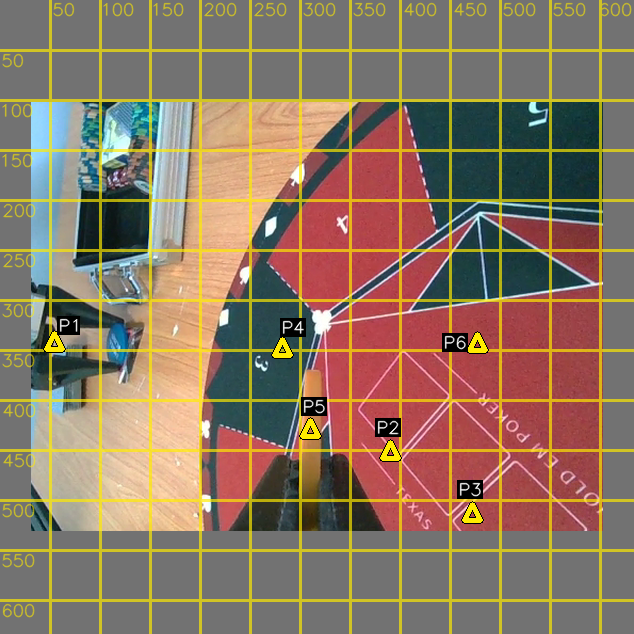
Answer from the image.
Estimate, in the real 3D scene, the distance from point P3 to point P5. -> about 14.4 cm
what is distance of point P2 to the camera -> about 22.5 cm
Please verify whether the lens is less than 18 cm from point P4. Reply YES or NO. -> NO
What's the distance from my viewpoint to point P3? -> about 19.4 cm
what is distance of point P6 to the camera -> about 19.9 cm
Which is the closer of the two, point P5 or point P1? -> point P5
